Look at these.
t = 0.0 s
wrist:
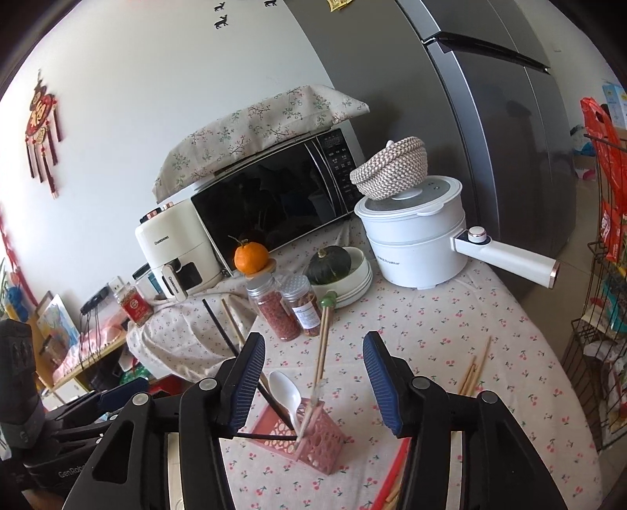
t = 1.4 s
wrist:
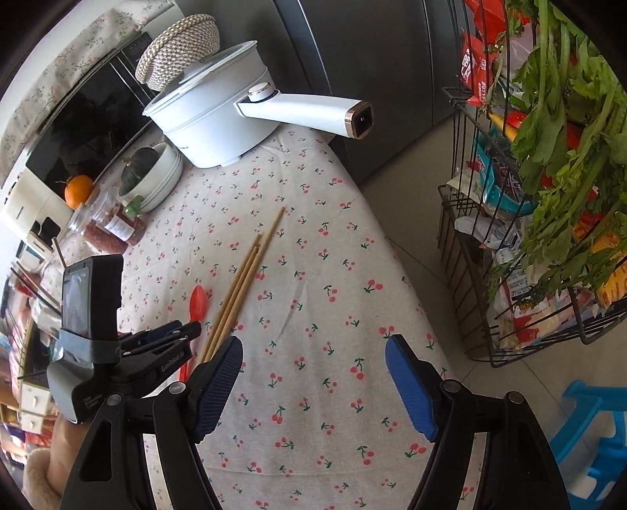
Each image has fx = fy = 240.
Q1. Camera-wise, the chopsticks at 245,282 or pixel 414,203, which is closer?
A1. chopsticks at 245,282

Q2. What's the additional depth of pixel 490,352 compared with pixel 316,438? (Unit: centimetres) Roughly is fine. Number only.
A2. 6

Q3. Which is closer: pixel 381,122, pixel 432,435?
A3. pixel 432,435

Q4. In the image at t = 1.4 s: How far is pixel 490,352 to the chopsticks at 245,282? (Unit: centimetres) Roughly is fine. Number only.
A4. 32

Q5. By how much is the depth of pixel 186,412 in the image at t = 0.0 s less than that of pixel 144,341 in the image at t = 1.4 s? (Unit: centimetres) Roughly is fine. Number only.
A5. 14

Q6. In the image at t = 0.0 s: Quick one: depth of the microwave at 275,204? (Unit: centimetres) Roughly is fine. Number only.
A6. 60

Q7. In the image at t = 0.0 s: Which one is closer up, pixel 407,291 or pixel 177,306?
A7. pixel 407,291

